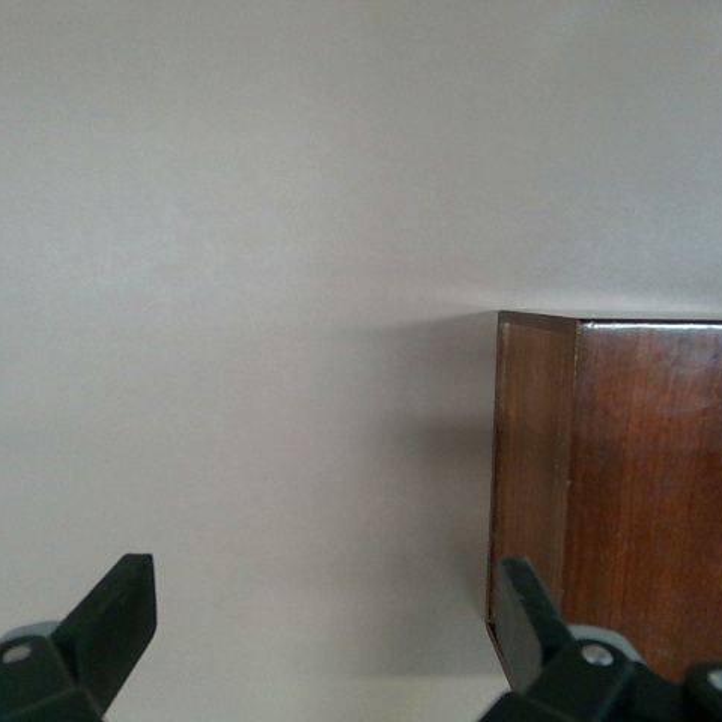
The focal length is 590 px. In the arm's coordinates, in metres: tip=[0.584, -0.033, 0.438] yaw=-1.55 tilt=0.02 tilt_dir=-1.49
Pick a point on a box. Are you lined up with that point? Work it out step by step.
Box: pixel (659, 482)
Where the gripper would land: (346, 390)
Offset right in the image ≈ 0.221 m
Offset up in the image ≈ -0.044 m
Image right, in the arm's axes = (cos(yaw), sin(yaw)) = (cos(-1.55), sin(-1.55)) = (0.021, -1.000)
Image up, in the arm's axes = (-sin(yaw), cos(yaw)) = (1.000, 0.021)
Move = offset right × image right + offset up × image up = 0.221 × (0.021, -1.000) + (-0.044) × (1.000, 0.021) = (-0.039, -0.222) m
Goal = tip + move = (0.584, -0.033) + (-0.039, -0.222) = (0.545, -0.255) m
Length of the move = √((-0.039)² + (-0.222)²) = 0.225 m
Lined up (within 0.02 m)? 0.225 ≥ 0.02, so no
